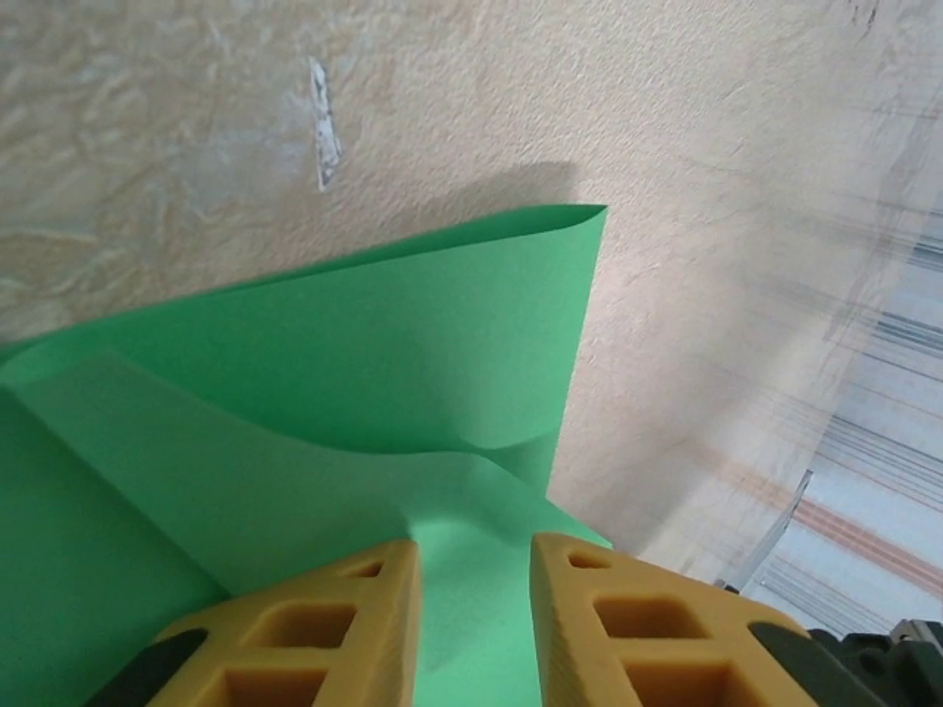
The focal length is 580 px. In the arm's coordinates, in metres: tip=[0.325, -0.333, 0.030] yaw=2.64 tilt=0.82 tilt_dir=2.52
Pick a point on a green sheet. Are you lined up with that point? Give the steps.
Green sheet: pixel (204, 448)
Where the gripper would land if lowered vertically: (445, 540)
Error right in the picture ≈ -0.031 m
Error up in the picture ≈ 0.036 m
Picture right, in the arm's axes = (cos(yaw), sin(yaw)) = (cos(2.64), sin(2.64)) = (-0.877, 0.481)
Picture up, in the arm's axes = (-sin(yaw), cos(yaw)) = (-0.481, -0.877)
Move = error right × picture right + error up × picture up = -0.031 × (-0.877, 0.481) + 0.036 × (-0.481, -0.877) = (0.010, -0.046) m
Goal = tip + move = (0.325, -0.333) + (0.010, -0.046) = (0.335, -0.379) m
Distance to move = √(0.010² + (-0.046)²) = 0.047 m
Lined up (within 0.02 m)? 0.047 ≥ 0.02, so no
